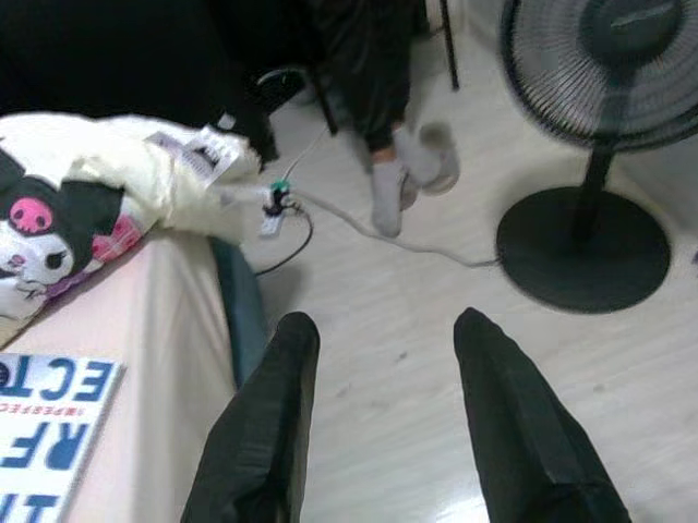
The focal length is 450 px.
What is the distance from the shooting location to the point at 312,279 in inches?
41.08

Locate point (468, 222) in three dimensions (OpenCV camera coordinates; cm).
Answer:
(27.2, -9.3, 102.8)

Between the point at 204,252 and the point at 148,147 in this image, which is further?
the point at 204,252

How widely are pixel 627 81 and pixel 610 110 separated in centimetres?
4.1

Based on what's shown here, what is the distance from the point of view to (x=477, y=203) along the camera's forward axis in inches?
41.65

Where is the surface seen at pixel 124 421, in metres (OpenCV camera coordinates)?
(-0.218, 0.153, 0.422)

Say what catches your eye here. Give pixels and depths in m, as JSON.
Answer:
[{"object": "green plug", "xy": [280, 186], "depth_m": 1.243}, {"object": "bed", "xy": [131, 317], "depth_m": 0.499}]

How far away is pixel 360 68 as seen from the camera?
0.973 meters

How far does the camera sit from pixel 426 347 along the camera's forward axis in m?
0.871

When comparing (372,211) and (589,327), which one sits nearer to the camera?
(589,327)

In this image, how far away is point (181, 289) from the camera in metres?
0.572

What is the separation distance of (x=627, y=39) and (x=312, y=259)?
74.3cm

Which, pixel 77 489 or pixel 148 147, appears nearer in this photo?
pixel 77 489

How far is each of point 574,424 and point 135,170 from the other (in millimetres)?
560

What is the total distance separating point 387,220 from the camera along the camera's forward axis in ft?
3.466

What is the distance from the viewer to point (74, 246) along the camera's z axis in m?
0.496

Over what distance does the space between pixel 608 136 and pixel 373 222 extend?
56.2 cm

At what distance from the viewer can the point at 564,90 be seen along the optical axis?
60.8 cm
